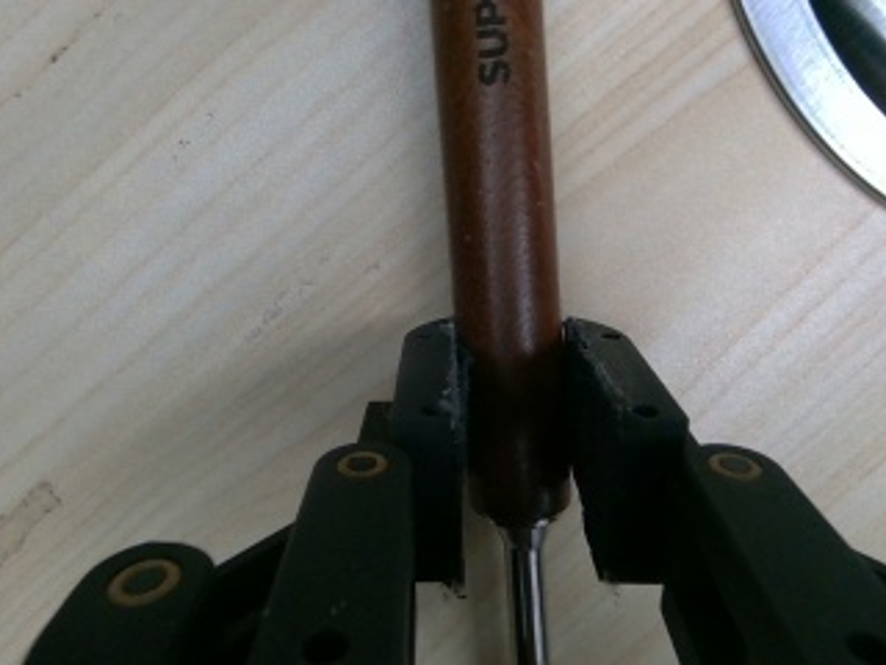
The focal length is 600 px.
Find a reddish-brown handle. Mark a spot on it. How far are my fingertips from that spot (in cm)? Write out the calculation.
Where the fingertips would meet: pixel (511, 372), depth ≈ 11.4 cm
Reddish-brown handle: pixel (491, 34), depth ≈ 8.0 cm
Ahead = object depth - fingertip depth = 8.0 - 11.4 = -3.4 cm
Right of the fingertips ≈ -0.5 cm
Down from the fingertips ≈ -4.7 cm
Straight-line distance = √(ahead² + right² + down²) = √((-3.4)² + (-0.5)² + (-4.7)²) = 5.8 cm
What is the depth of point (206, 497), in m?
0.116
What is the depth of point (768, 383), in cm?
11.4
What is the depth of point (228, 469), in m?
0.115
